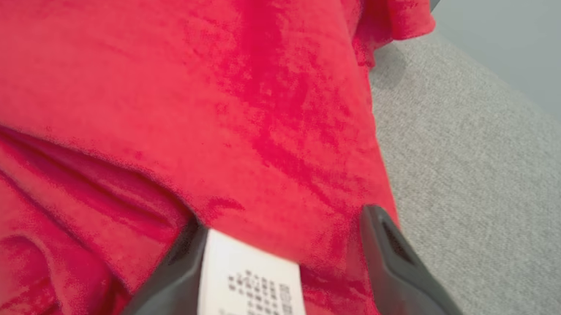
depth order point x=212, y=257 vs point x=365, y=60 - farther: Point x=365, y=60
point x=292, y=115 depth: 12.1 centimeters
depth margin point x=554, y=91 over point x=494, y=171: 31.9 centimeters
